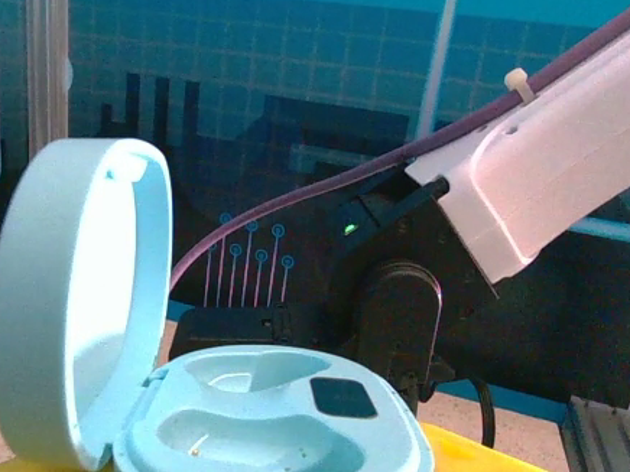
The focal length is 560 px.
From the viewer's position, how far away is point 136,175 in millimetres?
84

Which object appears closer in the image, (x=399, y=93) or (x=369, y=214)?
(x=369, y=214)

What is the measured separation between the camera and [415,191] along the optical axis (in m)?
0.25

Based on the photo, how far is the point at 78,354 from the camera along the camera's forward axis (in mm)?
77

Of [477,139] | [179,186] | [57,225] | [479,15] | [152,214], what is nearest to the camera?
[57,225]

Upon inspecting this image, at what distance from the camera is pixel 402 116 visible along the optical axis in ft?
2.13

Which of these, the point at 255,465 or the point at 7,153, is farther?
the point at 7,153

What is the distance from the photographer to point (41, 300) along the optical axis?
2.02 inches

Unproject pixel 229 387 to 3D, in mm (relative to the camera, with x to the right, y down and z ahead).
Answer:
(-14, 25, 91)

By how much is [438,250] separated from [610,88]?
0.09 m

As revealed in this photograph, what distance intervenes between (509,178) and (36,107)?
687mm

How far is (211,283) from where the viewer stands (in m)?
0.77

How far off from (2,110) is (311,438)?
75.9cm

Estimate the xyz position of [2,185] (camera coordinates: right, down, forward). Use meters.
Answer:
(-0.416, -0.068, 0.713)

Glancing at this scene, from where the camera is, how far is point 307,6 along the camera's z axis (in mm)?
644

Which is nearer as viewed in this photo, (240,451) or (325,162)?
(240,451)

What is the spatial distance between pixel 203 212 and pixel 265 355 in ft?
2.17

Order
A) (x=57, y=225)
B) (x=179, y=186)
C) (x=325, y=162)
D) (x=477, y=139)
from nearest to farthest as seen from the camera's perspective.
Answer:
1. (x=57, y=225)
2. (x=477, y=139)
3. (x=325, y=162)
4. (x=179, y=186)

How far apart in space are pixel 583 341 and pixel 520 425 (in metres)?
0.13

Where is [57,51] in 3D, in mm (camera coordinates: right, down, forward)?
(-340, -244, 716)

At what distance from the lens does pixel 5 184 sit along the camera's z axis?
2.347 ft

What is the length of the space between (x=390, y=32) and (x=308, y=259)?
0.930ft

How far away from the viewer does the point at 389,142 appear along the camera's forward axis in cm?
66.0
